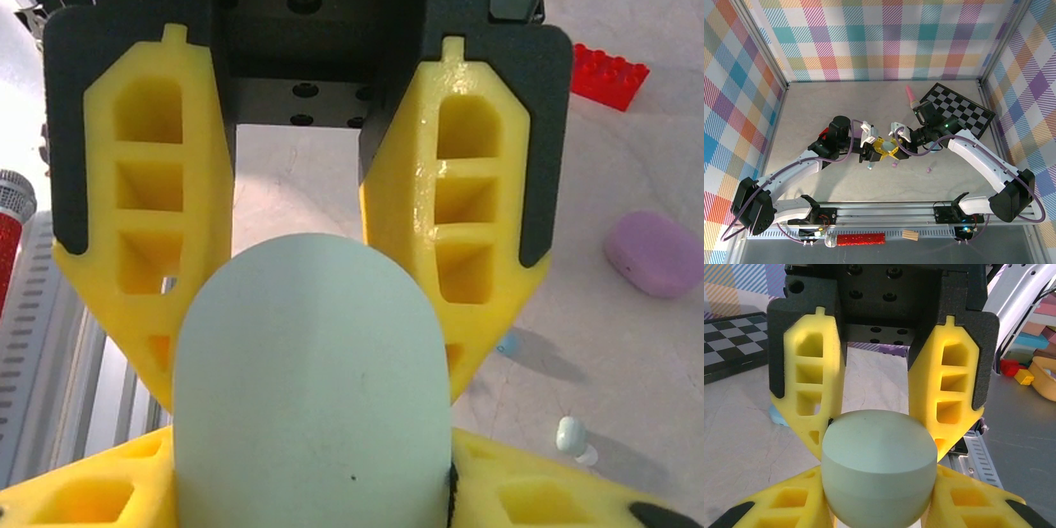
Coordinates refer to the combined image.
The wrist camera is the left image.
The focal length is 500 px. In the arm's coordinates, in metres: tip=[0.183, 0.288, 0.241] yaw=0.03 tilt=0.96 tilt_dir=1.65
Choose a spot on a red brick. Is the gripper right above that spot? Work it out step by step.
Red brick: at (603, 75)
Where the gripper would land: (313, 456)
Offset right in the image ≈ 0.219 m
Offset up in the image ≈ 0.306 m
Image right, in the arm's axes = (cos(yaw), sin(yaw)) = (cos(0.03), sin(0.03)) = (1.000, 0.030)
Image up, in the arm's axes = (-sin(yaw), cos(yaw)) = (-0.030, 1.000)
Move = offset right × image right + offset up × image up = 0.219 × (1.000, 0.030) + 0.306 × (-0.030, 1.000) = (0.210, 0.313) m
Goal = tip + move = (0.183, 0.288) + (0.210, 0.313) = (0.393, 0.601) m
Distance to move = √(0.210² + 0.313²) = 0.377 m
Lined up (within 0.02 m)? 0.377 ≥ 0.02, so no
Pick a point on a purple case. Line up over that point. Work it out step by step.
Purple case: at (657, 252)
Where the gripper would land: (313, 456)
Offset right in the image ≈ 0.206 m
Offset up in the image ≈ 0.144 m
Image right, in the arm's axes = (cos(yaw), sin(yaw)) = (cos(0.03), sin(0.03)) = (1.000, 0.030)
Image up, in the arm's axes = (-sin(yaw), cos(yaw)) = (-0.030, 1.000)
Move = offset right × image right + offset up × image up = 0.206 × (1.000, 0.030) + 0.144 × (-0.030, 1.000) = (0.202, 0.150) m
Goal = tip + move = (0.183, 0.288) + (0.202, 0.150) = (0.385, 0.438) m
Distance to move = √(0.202² + 0.150²) = 0.252 m
Lined up already (within 0.02 m)? 0.252 ≥ 0.02, so no
